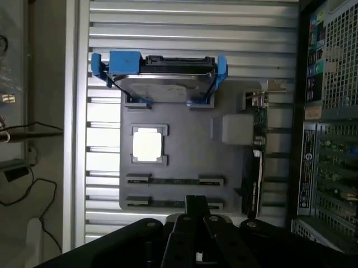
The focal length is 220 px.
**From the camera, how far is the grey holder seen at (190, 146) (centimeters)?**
34.1cm.

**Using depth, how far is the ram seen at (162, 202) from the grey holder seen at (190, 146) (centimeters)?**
9.7cm.

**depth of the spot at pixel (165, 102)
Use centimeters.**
34.0cm.

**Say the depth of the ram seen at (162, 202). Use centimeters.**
34.5cm.

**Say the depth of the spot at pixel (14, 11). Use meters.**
1.068m.

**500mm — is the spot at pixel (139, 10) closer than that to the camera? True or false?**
True.

